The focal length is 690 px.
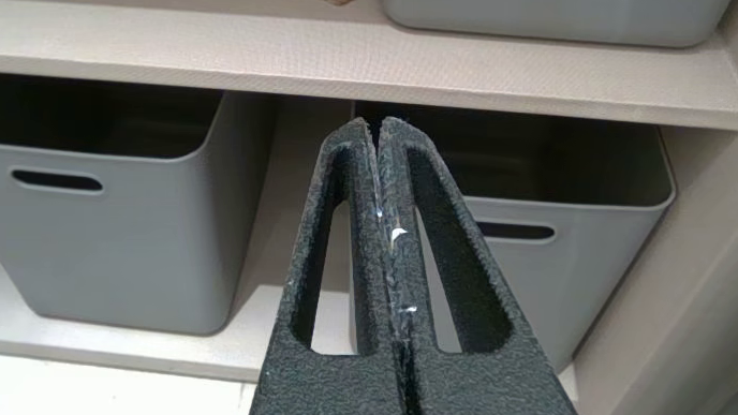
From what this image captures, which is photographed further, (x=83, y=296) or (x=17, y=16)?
(x=83, y=296)

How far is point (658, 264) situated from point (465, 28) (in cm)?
26.3

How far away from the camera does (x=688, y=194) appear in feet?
1.781

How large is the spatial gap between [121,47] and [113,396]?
45.3 centimetres

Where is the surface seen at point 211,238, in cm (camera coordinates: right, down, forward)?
(-14.9, 2.8, 64.3)

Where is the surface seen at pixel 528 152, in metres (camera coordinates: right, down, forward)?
(0.187, -0.067, 0.845)

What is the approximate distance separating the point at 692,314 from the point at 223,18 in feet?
1.364

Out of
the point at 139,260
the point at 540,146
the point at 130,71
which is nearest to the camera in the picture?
the point at 130,71

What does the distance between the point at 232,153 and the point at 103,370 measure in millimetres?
323

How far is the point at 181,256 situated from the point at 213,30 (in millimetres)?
247

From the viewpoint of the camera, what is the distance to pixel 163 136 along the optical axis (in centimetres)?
83.4

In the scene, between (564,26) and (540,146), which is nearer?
(564,26)

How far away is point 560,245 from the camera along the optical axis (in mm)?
581

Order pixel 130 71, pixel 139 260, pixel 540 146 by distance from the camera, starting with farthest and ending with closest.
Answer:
pixel 540 146
pixel 139 260
pixel 130 71

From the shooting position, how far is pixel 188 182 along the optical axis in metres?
0.563

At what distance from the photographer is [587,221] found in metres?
0.555

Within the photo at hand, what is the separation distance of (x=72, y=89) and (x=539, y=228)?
547 mm

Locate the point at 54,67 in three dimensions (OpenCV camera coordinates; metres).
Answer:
(-0.217, -0.096, 0.455)

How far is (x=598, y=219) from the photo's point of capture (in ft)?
1.812

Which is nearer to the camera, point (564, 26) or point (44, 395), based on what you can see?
point (564, 26)

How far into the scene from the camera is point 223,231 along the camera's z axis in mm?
675

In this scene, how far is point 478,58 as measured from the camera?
1.548 ft

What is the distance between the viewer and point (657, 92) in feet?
1.518
